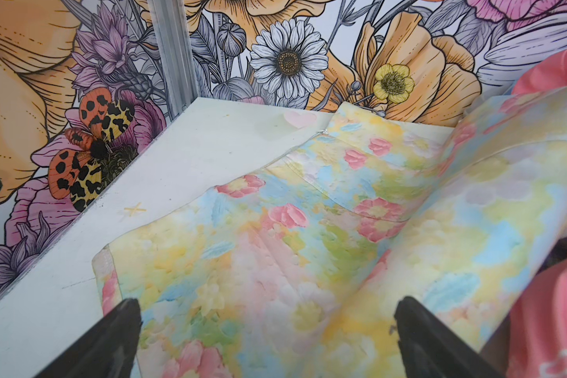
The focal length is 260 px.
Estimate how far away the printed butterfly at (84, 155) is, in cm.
30.9
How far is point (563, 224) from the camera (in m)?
0.133
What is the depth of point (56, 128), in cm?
28.7
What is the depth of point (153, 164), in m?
0.333
